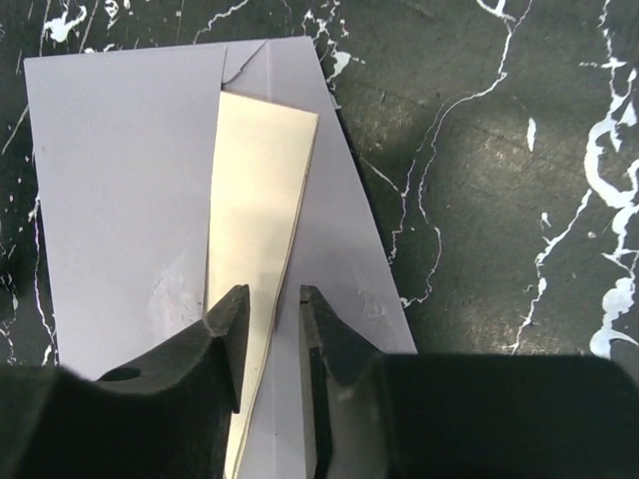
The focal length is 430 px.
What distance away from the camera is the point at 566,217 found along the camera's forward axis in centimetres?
14.5

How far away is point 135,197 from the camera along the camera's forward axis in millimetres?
177

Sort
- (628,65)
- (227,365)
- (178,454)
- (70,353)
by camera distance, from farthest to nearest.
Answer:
(70,353), (628,65), (227,365), (178,454)

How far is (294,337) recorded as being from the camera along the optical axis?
0.569ft

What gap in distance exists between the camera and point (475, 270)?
155 millimetres

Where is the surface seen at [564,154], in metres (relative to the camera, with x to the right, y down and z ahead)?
(0.078, -0.027, 0.142)

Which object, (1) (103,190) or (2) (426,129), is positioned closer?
(2) (426,129)

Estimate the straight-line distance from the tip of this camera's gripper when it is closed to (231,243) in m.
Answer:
0.034

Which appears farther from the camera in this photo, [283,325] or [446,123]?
[283,325]

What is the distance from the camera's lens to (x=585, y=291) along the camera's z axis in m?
0.148

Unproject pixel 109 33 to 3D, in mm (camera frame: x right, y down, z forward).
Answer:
(-84, -82, 168)

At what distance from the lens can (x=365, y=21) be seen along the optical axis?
0.147 metres

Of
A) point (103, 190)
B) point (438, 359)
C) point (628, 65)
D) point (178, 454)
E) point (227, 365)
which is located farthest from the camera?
point (103, 190)

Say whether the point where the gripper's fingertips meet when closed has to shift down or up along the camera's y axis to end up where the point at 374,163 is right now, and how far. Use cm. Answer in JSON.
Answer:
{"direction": "up", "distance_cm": 4.6}

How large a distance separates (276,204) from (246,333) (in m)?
0.050

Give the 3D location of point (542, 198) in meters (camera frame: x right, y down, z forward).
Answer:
(0.073, -0.014, 0.146)

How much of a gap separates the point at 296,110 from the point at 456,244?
0.244 feet

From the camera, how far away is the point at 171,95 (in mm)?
166

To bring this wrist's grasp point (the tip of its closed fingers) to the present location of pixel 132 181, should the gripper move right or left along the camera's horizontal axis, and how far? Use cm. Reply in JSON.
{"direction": "left", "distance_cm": 6.2}

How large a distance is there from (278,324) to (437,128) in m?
0.095

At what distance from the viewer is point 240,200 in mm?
167

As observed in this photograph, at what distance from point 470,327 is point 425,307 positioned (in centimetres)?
1.7

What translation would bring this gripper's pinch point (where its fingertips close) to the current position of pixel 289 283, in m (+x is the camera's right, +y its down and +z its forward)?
(0.005, -0.002, 0.021)

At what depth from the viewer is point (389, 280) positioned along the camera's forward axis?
0.529 ft

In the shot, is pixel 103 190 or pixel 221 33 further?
pixel 103 190

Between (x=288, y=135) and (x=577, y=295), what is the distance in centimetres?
11.4
